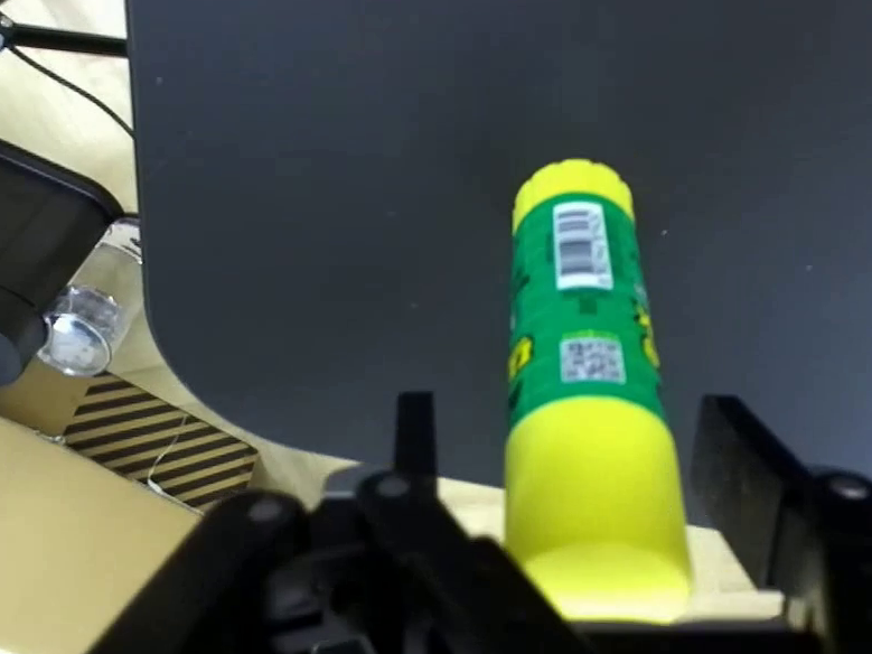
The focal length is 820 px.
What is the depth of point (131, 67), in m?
0.20
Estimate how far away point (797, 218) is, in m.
0.21
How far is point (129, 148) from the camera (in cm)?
107.6
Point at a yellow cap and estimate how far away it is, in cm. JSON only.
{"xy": [570, 176], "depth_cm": 19.8}
